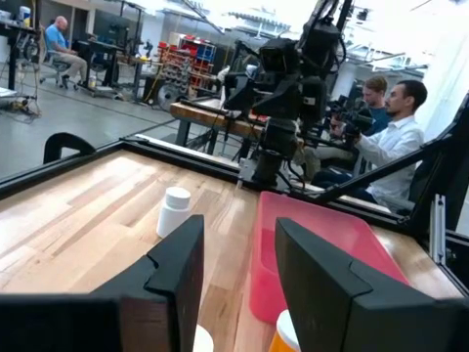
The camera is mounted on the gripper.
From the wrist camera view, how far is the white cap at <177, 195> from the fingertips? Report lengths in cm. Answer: Roughly 35.0 cm.
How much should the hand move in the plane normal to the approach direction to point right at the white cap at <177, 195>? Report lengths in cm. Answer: 6.5 cm to the left, 12.1 cm down.
